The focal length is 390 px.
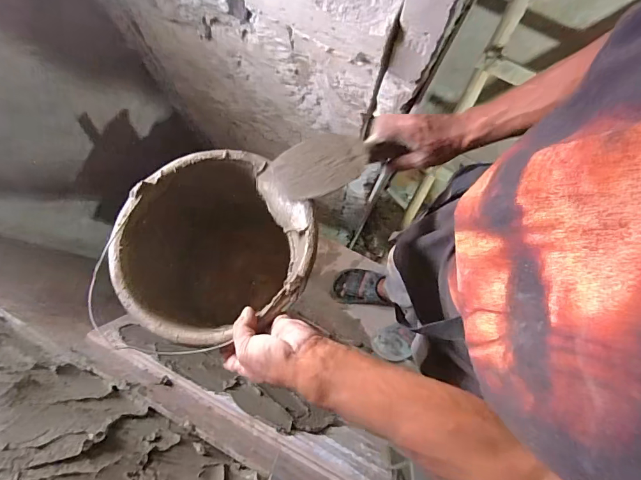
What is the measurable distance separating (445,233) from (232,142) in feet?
3.671

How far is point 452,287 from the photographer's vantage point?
446 mm

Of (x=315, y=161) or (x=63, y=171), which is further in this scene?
(x=63, y=171)

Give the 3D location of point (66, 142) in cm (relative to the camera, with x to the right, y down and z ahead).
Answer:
(-76.1, -29.3, 118.0)

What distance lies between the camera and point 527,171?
0.268m

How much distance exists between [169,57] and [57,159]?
0.461 m

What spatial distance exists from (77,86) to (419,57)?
0.987m

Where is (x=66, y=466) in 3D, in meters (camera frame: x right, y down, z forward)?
(-0.260, 0.232, 0.404)

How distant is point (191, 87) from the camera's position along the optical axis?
1.201 m

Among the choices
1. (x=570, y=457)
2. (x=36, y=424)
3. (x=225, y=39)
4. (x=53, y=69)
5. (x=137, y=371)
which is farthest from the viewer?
(x=53, y=69)

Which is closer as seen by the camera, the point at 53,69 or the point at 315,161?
the point at 315,161

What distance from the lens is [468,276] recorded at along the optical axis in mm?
345

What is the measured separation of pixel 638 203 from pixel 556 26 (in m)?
1.618

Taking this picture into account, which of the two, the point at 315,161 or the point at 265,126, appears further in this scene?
the point at 265,126

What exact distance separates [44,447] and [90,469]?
0.172ft

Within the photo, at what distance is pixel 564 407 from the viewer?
0.237m

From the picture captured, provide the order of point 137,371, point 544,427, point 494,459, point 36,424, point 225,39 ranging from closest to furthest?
point 544,427, point 494,459, point 36,424, point 137,371, point 225,39

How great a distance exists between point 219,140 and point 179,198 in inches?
39.29

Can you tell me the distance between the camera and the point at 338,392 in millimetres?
354

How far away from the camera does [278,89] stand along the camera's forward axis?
93.5 cm

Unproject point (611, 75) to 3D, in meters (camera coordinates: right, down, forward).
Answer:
(0.173, -0.098, 0.234)

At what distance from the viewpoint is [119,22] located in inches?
42.27

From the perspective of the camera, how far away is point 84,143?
1.226m
